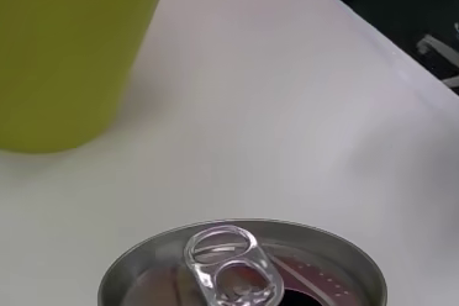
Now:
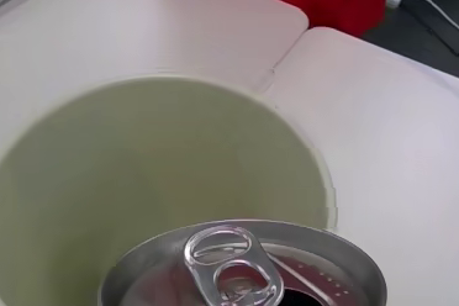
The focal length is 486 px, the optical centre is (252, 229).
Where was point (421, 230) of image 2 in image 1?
[295, 99]
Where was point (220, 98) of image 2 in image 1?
out of view
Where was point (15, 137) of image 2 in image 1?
out of view
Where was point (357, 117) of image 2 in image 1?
[262, 2]
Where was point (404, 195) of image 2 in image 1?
[287, 70]
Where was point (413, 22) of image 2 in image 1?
hidden
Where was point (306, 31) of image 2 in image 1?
out of view
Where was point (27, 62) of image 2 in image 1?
out of view
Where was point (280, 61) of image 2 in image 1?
out of view
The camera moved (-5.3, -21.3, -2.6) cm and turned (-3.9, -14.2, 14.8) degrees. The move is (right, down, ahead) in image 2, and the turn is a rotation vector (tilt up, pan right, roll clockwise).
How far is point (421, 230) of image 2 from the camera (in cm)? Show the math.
Same point in image 1: (295, 99)
Lens distortion: small
Corrected for the turn = (295, 99) rotated by (3.9, 14.2, -14.8) degrees = (380, 33)
Shift in y = 33 - 230 = -197 px
Pixels from centre = 33 - 229 = -196 px
Depth = (focal length * move down - pixels from centre * move ahead) / shift = (486 * (-21.3) - (-196) * (-2.6)) / (-197) = (-10351.8 - 509.6) / (-197) = -10861.4 / (-197) = 55.1 cm
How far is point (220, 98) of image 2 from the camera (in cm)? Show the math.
Same point in image 1: out of view, so can't triangulate
Depth ~ 33.7 cm
